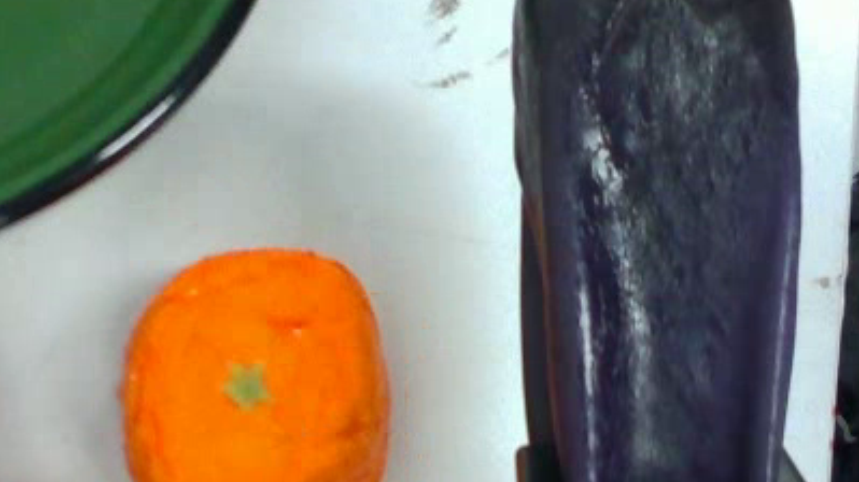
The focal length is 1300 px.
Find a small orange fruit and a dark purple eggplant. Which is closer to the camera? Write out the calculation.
Small orange fruit: pixel (255, 379), depth ≈ 24.5 cm
Dark purple eggplant: pixel (657, 67), depth ≈ 15.7 cm
Comparison: 15.7 < 24.5
Closer to the camera: dark purple eggplant
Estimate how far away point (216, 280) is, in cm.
24.8
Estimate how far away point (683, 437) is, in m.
0.167
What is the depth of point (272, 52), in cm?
30.5
